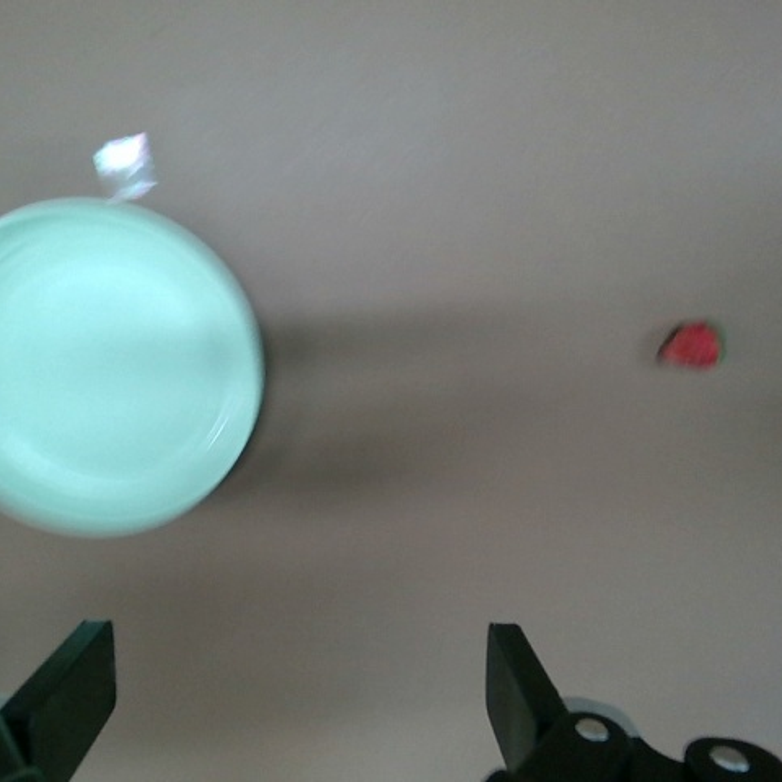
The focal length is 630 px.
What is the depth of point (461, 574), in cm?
44.6
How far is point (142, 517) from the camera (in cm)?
39.8
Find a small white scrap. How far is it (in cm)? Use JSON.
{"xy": [123, 165], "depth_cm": 36.5}
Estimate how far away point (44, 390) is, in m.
0.388
